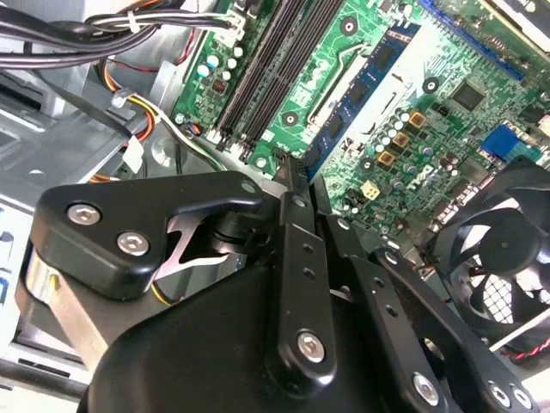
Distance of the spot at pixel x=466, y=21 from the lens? 7.8 inches
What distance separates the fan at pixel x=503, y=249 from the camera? 8.0 inches
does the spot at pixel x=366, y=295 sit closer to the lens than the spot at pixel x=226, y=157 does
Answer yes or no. yes
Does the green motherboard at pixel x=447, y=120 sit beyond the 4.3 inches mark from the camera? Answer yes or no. yes
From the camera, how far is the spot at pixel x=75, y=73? 7.9 inches
